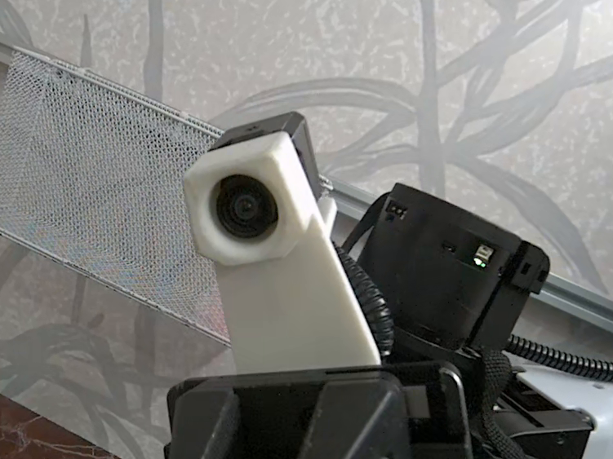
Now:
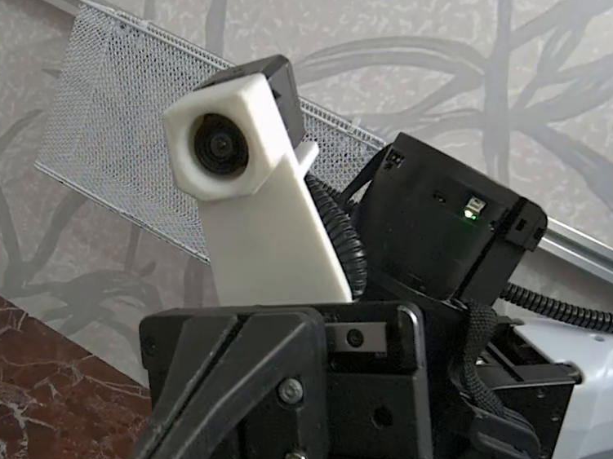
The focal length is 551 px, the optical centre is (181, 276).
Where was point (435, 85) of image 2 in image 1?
[370, 123]
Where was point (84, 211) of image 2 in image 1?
[26, 264]
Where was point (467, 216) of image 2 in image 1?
moved
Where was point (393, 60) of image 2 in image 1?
[329, 101]
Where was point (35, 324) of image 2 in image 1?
out of view
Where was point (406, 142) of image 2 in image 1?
moved
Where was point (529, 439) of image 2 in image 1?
moved
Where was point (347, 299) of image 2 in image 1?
moved
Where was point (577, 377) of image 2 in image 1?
moved
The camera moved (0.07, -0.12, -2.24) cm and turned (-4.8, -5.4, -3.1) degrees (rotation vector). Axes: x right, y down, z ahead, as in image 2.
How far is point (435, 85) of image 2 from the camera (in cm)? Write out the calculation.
In image 1: (370, 123)
Lens distortion: small, but non-square pixels can throw off triangulation
Depth ≈ 59.0 cm
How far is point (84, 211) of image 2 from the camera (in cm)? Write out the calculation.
In image 1: (26, 264)
Lens distortion: small
Without the rotation = (26, 264) rotated by (4.8, 5.4, 3.1) degrees = (82, 212)
Shift in x = 82 - 84 = -2 px, too small to triangulate
Depth ≈ 75.3 cm
